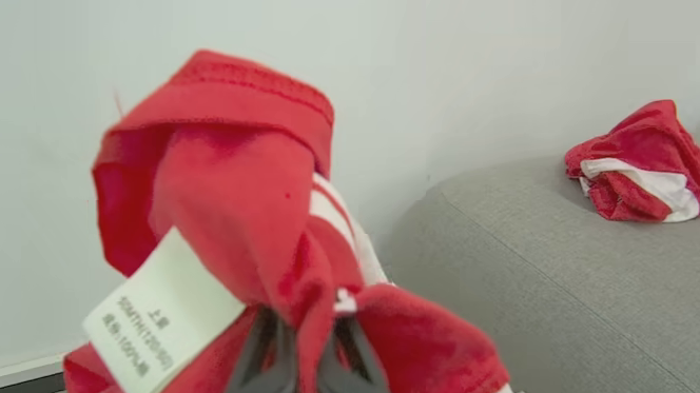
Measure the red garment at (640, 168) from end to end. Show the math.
Real size ~ 11.2 cm
Opposite edges: (616, 127), (671, 222)
Size in pixels = sqrt((671 - 616)**2 + (222 - 127)**2) = 110 px
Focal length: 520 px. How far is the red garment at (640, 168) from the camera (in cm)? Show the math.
Depth = focal length * real size / size in pixels = 520 * 11.2 / 110 = 52.9 cm
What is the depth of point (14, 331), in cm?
65.0
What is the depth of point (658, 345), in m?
0.44
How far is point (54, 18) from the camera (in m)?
0.48
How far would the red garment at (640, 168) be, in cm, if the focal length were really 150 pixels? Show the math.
Depth = focal length * real size / size in pixels = 150 * 11.2 / 110 = 15.3 cm
